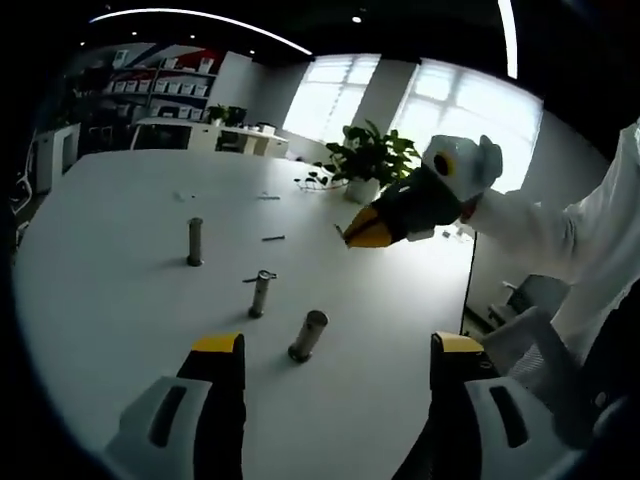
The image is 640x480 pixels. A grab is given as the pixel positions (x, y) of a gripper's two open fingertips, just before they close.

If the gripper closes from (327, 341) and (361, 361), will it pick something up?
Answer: No

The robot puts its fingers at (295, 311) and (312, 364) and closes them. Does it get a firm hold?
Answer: Yes

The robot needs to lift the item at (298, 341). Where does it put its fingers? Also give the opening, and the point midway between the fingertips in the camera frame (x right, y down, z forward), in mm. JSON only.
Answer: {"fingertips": [[275, 325], [338, 345]], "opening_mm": 66, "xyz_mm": [-25, 89, 194]}

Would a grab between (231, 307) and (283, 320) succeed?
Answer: No

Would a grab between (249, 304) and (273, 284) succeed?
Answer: Yes

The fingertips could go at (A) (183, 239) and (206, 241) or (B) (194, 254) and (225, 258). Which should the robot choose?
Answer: A

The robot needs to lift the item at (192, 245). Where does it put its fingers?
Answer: [[182, 246], [208, 235]]

